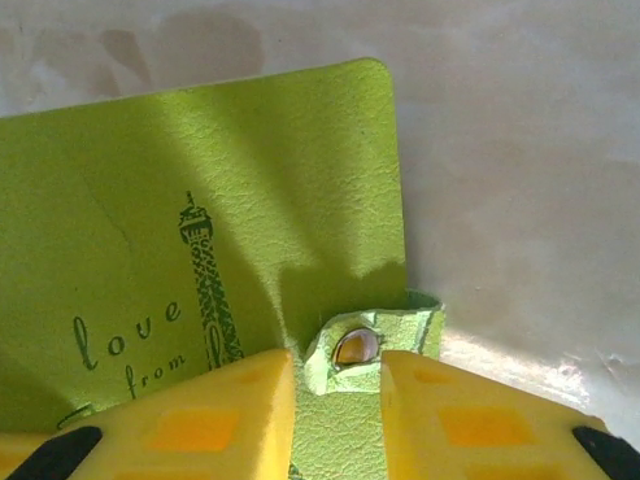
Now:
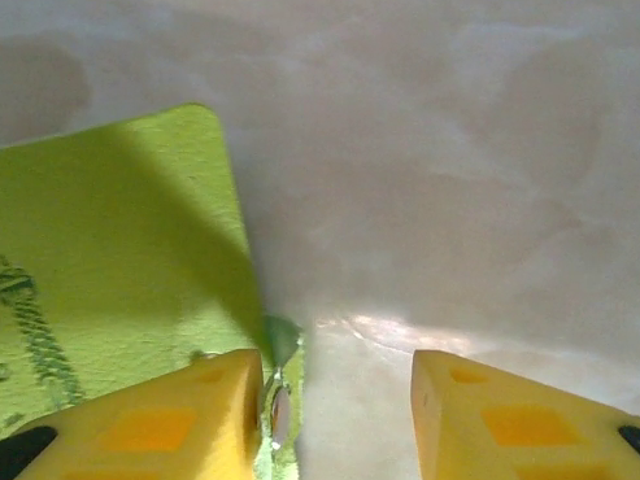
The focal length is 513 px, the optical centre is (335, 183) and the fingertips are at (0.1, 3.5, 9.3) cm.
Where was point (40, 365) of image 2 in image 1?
[206, 309]
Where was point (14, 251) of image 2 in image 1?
[198, 190]
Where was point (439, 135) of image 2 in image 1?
[624, 118]
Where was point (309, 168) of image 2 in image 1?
[474, 145]
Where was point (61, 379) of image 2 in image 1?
[222, 326]
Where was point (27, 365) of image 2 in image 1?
[196, 307]
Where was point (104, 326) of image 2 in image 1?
[266, 276]
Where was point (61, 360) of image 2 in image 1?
[224, 306]
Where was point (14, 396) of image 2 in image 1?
[180, 338]
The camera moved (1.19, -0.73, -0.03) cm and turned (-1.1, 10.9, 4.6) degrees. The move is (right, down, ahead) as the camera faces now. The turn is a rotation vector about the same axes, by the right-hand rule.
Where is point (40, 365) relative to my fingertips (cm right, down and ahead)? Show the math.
Match in image 1: (206, 309)
Lens distortion: small
With the camera's turn undone = (206, 309) rotated by (1.1, -10.9, -4.6) degrees = (108, 321)
Shift in x = 108 - 40 = 68 px
Pixels from centre = 108 - 335 = -227 px
Depth = (focal length × move right - pixels from centre × move ahead) / shift = (513 × 1.19 - (-227) × (-0.03)) / 68 = (610.47 - 6.81) / 68 = 603.66 / 68 = 8.9 cm
Right of the camera = (x - centre x) × depth / focal length = (40 - 335) × 8.9 / 513 = -5.1 cm
Down from the camera = (y - centre y) × depth / focal length = (365 - 183) × 8.9 / 513 = 3.2 cm
From the fingertips = (right, down, depth) - fingertips = (-5.1, 3.2, 8.9) - (0.1, 3.5, 9.3) = (-5.2, -0.3, -0.4) cm
Would the fingertips close on that exact spot? no
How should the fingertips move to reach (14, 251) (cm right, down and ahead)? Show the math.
Match in image 1: (198, 190)
Lens distortion: small
With the camera's turn undone = (198, 190) rotated by (1.1, -10.9, -4.6) degrees = (87, 196)
Shift in x = 87 - 14 = 73 px
Pixels from centre = 87 - 335 = -248 px
Depth = (focal length × move right - pixels from centre × move ahead) / shift = (513 × 1.19 - (-248) × (-0.03)) / 73 = (610.47 - 7.44) / 73 = 603.03 / 73 = 8.3 cm
Right of the camera = (x - centre x) × depth / focal length = (14 - 335) × 8.3 / 513 = -5.2 cm
Down from the camera = (y - centre y) × depth / focal length = (251 - 183) × 8.3 / 513 = 1.1 cm
From the fingertips = (right, down, depth) - fingertips = (-5.2, 1.1, 8.3) - (0.1, 3.5, 9.3) = (-5.3, -2.4, -1.0) cm
Would the fingertips close on that exact spot? no
